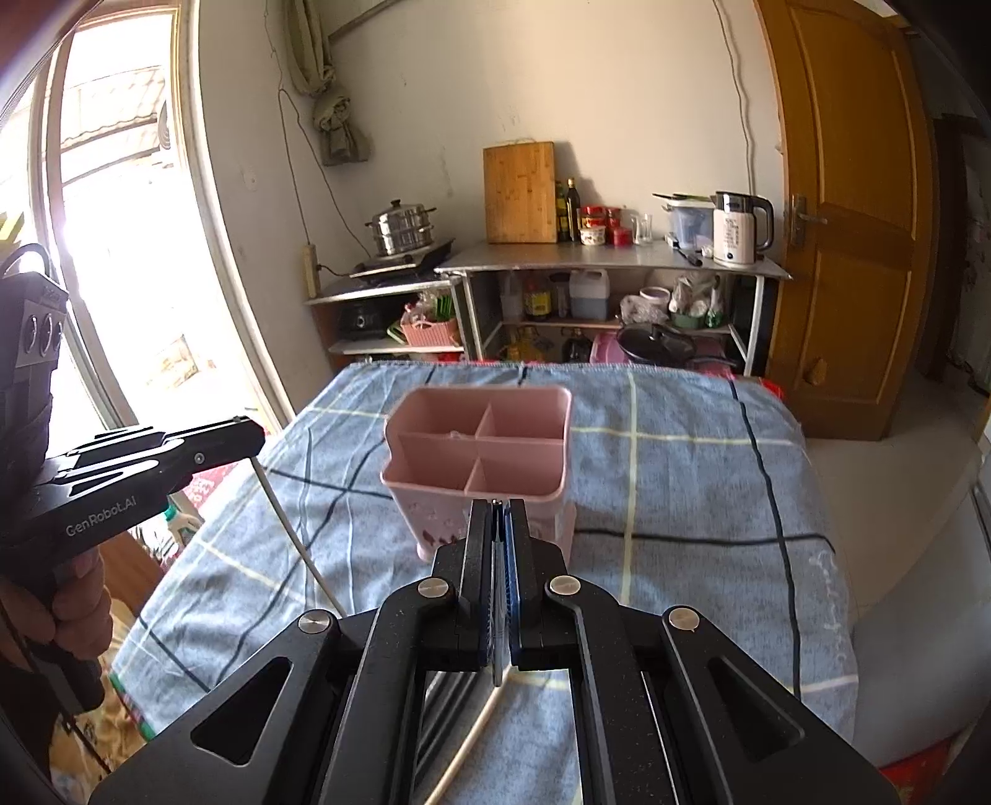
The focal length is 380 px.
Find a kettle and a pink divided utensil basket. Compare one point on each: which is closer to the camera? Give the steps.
Kettle: pixel (734, 221), depth ≈ 86.3 cm
Pink divided utensil basket: pixel (459, 443), depth ≈ 31.1 cm
Compare the depths: 31.1 < 86.3
Answer: pink divided utensil basket
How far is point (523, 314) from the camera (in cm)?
161.1
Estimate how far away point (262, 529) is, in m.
0.410
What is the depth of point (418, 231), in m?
1.382
